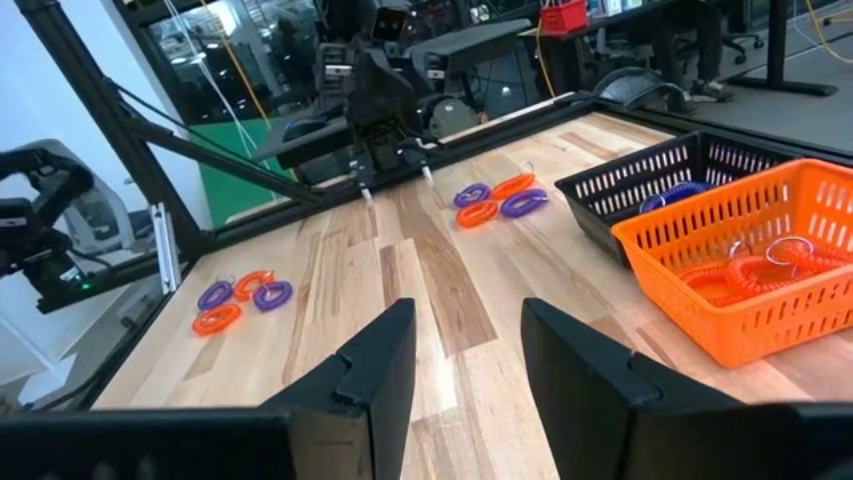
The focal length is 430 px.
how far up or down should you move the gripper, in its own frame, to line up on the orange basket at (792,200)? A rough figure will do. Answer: down by 3 cm
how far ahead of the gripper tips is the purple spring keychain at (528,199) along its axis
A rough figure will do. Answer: 41 cm
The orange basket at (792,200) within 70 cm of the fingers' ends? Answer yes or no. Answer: yes
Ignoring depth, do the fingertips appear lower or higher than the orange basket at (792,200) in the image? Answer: lower
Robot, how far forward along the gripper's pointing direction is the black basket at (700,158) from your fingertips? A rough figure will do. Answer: 32 cm
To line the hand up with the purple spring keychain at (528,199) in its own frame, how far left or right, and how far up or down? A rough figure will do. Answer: right by 10 cm, down by 8 cm
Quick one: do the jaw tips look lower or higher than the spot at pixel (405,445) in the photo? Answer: higher
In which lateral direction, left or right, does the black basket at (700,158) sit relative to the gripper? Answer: right
